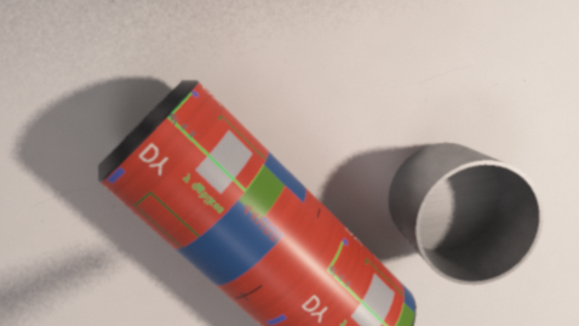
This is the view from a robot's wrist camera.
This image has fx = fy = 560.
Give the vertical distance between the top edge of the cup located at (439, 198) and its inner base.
About 0.031 metres.
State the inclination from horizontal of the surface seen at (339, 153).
About 0 degrees.
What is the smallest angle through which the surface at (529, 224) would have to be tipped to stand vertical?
About 1 degree.
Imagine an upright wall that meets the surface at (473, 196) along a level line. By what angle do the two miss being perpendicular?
About 0 degrees.
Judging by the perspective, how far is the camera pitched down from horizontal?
About 75 degrees.
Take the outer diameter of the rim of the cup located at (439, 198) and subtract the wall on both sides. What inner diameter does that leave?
About 0.048 metres.
